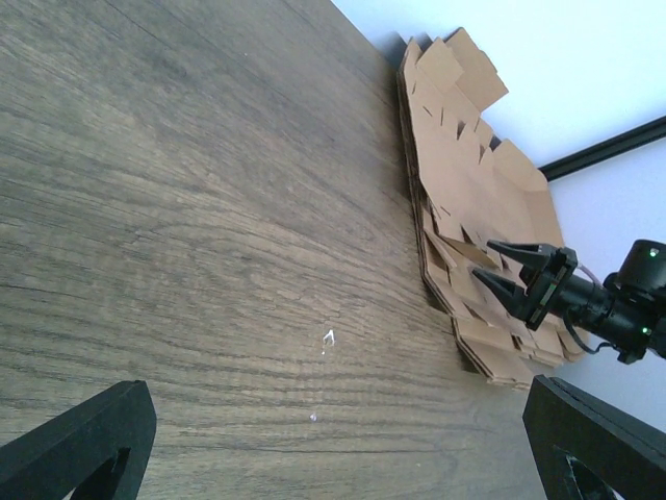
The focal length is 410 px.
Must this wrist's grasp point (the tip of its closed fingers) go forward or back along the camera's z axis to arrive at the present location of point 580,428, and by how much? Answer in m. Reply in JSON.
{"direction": "back", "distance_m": 0.021}

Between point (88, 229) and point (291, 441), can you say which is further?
point (291, 441)

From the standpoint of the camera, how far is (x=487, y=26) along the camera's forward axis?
0.600m

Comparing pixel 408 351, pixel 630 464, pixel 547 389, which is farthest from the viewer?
pixel 408 351

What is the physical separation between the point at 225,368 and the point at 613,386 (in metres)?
0.771

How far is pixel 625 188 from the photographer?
823 mm

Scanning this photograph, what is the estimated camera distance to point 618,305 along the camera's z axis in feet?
1.545

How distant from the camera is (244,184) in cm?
30.1

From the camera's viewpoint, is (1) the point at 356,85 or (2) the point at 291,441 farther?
(1) the point at 356,85

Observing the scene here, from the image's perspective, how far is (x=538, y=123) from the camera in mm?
796

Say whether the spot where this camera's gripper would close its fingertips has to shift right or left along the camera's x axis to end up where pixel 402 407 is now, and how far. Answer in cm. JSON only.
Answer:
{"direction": "right", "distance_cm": 5.7}

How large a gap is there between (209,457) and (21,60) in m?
0.229

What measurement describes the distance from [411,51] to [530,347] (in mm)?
480

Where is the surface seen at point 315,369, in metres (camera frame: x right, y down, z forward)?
(-0.016, 0.084, 0.297)

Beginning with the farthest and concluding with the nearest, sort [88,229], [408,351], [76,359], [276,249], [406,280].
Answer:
[406,280]
[408,351]
[276,249]
[88,229]
[76,359]

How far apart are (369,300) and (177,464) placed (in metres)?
0.214

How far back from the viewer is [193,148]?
0.903 ft

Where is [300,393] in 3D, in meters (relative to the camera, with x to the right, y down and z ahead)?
(-0.025, 0.096, 0.279)

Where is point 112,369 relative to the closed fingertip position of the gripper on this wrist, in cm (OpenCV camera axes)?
(-10.9, 2.1, 10.0)

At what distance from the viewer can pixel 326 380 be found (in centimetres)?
30.1

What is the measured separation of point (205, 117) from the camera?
29.3 cm

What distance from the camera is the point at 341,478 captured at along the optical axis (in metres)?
0.283

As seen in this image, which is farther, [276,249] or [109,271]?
[276,249]

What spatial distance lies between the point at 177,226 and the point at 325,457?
0.182 meters

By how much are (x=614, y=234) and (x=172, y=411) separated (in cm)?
89.1

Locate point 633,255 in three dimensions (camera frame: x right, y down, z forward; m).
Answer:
(0.355, 0.003, 0.483)

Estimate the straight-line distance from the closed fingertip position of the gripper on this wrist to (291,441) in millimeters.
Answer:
189
